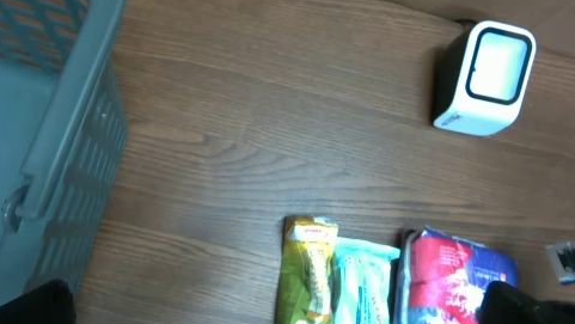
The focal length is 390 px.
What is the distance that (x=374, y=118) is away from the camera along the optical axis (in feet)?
1.694

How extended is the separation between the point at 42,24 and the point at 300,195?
1.037 feet

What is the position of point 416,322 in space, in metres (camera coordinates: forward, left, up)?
(0.425, -0.140, -0.174)

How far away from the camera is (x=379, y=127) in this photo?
515 millimetres

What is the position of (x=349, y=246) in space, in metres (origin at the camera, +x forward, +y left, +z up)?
(0.460, -0.073, -0.100)

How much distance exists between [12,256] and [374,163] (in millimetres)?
407

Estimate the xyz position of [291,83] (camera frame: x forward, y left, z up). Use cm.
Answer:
(50.2, -0.4, 10.2)

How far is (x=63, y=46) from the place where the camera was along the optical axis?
34.0 cm

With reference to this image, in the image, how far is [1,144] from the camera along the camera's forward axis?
1.333ft

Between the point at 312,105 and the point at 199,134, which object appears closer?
the point at 199,134

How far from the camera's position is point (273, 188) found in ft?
1.555

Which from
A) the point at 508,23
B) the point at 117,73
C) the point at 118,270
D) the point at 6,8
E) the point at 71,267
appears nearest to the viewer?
the point at 6,8

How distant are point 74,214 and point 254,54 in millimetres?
297

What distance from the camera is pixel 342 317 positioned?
434 millimetres

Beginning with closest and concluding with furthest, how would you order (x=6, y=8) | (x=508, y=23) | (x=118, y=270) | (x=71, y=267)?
(x=6, y=8) < (x=71, y=267) < (x=118, y=270) < (x=508, y=23)

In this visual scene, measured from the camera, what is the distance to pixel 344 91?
0.514 meters

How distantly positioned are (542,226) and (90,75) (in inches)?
22.77

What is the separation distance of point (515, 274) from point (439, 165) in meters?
0.155

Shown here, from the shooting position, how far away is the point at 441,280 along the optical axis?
0.432 meters

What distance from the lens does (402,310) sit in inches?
17.19

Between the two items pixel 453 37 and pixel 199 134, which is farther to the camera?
pixel 453 37

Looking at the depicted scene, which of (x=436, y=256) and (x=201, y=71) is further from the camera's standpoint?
(x=201, y=71)

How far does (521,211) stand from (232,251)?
15.40 inches
